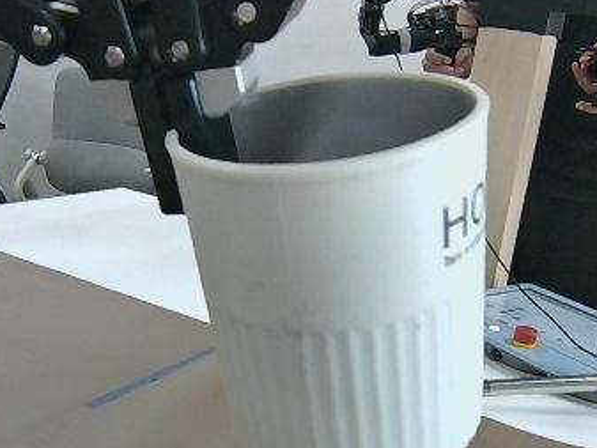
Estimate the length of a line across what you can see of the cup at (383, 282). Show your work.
Actual size ≈ 9.0 cm
Edges: (202, 282), (482, 282)
Apparent size = 482 − 202 = 280 px
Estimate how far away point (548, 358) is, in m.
0.984
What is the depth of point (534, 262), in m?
1.545
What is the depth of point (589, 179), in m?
1.474
